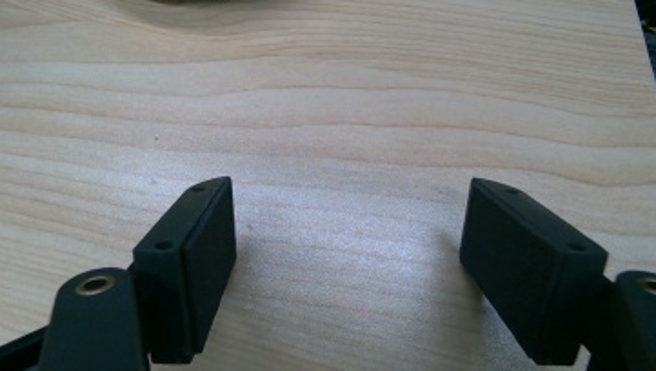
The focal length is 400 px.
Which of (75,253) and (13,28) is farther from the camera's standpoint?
(13,28)

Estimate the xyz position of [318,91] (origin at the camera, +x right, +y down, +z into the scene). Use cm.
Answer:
(-0.3, -3.2, 13.5)

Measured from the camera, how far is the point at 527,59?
146 millimetres

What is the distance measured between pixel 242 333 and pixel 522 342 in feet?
0.20

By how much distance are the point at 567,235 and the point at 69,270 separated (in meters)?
0.12

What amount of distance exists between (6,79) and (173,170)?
0.07 meters

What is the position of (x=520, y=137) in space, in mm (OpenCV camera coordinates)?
(61, -15, 128)

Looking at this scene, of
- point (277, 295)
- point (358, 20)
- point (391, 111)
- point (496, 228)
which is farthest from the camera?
point (358, 20)

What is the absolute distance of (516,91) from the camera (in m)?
0.14

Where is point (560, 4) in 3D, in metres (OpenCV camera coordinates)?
(0.094, -0.073, 0.162)

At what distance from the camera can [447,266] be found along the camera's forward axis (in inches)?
4.15

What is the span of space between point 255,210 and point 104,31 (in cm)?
9.8

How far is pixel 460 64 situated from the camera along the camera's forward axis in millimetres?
143

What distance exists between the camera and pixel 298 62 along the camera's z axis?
14.1 centimetres

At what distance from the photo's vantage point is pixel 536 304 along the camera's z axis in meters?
0.07

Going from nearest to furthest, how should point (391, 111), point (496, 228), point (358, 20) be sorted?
point (496, 228) → point (391, 111) → point (358, 20)

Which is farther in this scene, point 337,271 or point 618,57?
point 618,57

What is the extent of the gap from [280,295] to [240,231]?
21mm

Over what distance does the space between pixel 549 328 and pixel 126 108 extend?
13.2cm

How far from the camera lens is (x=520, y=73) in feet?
0.47

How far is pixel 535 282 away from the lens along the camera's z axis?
2.69 inches

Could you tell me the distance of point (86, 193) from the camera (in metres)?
0.11

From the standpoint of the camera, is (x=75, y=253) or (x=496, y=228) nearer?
(x=496, y=228)
